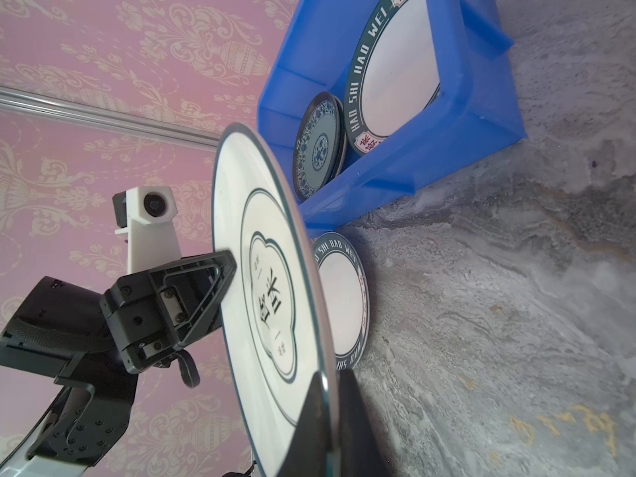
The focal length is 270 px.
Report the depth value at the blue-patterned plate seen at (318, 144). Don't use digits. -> Sixteen inches
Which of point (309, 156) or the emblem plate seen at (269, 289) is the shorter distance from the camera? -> The emblem plate seen at (269, 289)
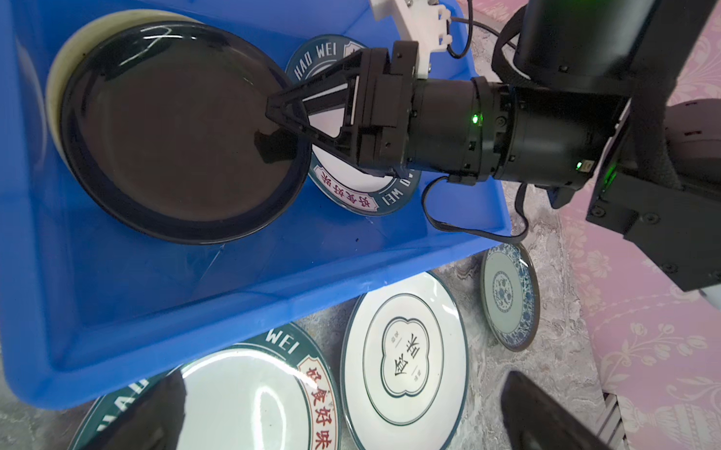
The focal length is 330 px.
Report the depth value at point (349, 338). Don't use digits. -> Twelve inches
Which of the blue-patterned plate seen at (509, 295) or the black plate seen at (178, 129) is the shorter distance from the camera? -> The black plate
